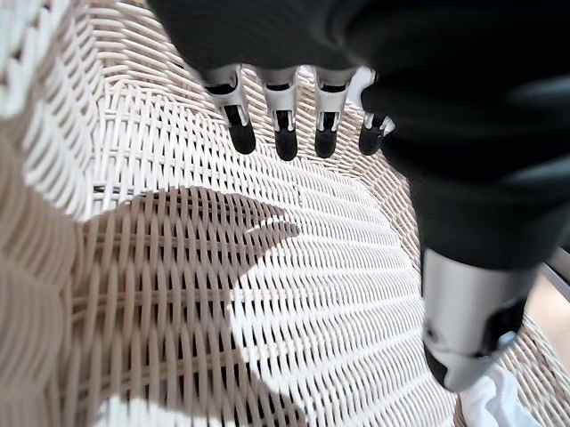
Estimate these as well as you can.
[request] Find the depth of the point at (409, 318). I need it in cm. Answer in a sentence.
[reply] The camera sees the point at (409, 318) at a depth of 22.5 cm.
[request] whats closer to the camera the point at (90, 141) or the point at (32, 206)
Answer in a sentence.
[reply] Of the point at (90, 141) and the point at (32, 206), the camera is closer to the point at (32, 206).
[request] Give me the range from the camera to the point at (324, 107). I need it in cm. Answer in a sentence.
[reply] The point at (324, 107) lies at roughly 13.3 cm from the camera.
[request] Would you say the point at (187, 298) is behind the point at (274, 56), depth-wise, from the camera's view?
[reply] yes
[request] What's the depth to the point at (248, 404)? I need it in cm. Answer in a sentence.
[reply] The distance from the camera to the point at (248, 404) is 11.1 cm.
